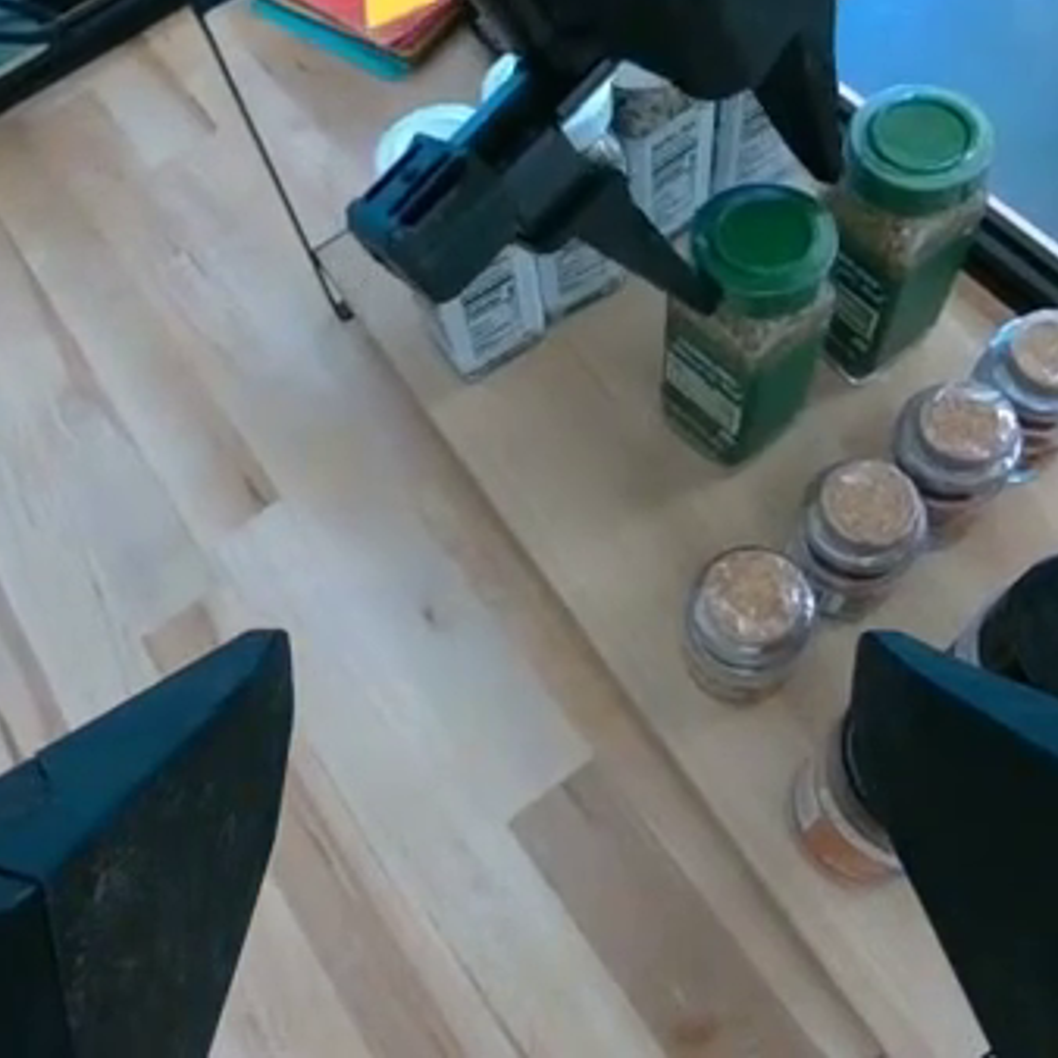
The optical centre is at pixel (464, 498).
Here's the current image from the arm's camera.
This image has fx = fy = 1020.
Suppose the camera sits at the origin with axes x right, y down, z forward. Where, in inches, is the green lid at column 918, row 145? (5.4, -4.4, 12.4)
